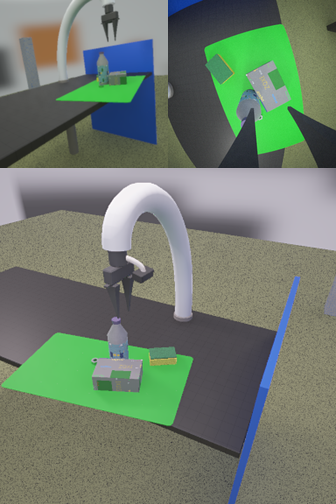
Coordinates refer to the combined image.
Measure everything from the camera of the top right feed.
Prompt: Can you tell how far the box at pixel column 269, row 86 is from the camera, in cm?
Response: The box at pixel column 269, row 86 appears at a camera distance of 33.0 cm.

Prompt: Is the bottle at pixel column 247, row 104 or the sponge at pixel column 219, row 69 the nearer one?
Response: Weighing the bottle at pixel column 247, row 104 against the sponge at pixel column 219, row 69 for camera distance, the nearer is the bottle.

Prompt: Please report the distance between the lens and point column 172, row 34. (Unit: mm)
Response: Point column 172, row 34 sits 352 mm from the camera.

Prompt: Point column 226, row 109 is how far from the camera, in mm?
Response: Point column 226, row 109 is at a depth of 413 mm.

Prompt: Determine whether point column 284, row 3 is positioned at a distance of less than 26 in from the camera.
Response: no

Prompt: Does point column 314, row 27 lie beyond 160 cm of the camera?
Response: no

